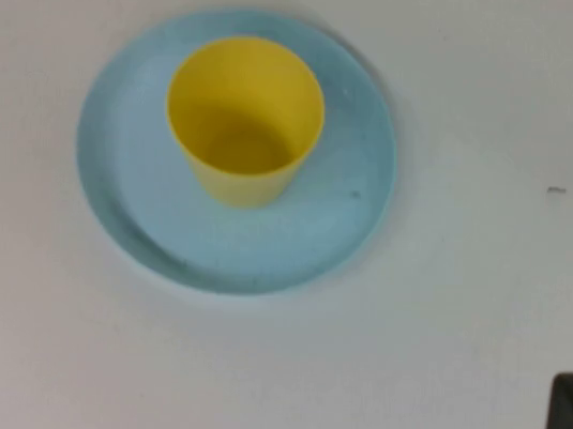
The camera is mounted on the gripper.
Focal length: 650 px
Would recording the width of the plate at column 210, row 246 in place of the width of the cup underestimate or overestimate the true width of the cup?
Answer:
Overestimate.
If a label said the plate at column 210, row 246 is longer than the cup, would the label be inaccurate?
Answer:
No.
